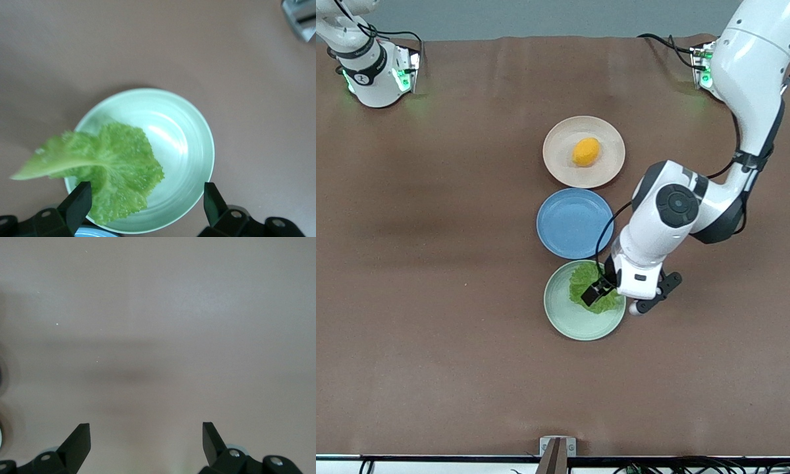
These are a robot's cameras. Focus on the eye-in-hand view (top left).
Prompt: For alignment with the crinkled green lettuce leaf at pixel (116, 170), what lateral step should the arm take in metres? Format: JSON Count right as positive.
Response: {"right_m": -0.045}

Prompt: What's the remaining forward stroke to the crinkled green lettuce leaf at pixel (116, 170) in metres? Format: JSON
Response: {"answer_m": 0.077}

